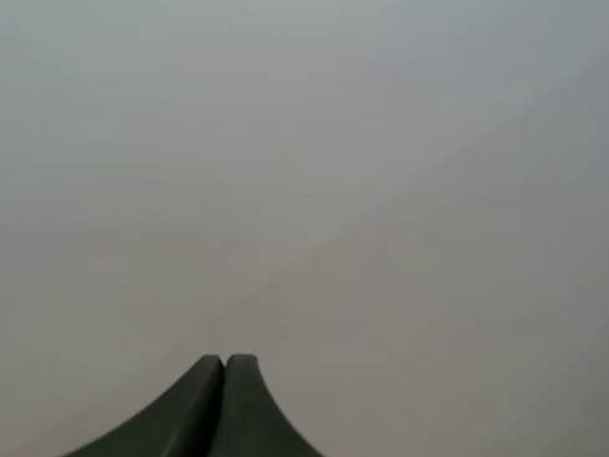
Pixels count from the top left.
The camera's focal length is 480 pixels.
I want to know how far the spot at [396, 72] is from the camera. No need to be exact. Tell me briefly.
Around 14 inches.
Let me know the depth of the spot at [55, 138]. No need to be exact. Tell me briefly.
I'd say 14 inches.
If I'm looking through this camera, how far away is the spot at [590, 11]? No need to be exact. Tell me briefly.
The depth is 14 inches.
